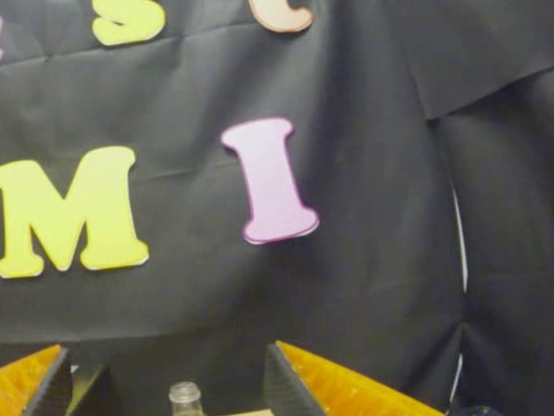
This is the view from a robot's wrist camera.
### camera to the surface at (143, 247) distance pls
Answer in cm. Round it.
Approximately 78 centimeters

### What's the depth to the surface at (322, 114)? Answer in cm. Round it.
Approximately 89 centimeters

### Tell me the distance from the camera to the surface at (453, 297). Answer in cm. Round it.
Approximately 90 centimeters

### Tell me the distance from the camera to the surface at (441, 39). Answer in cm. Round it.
Approximately 79 centimeters

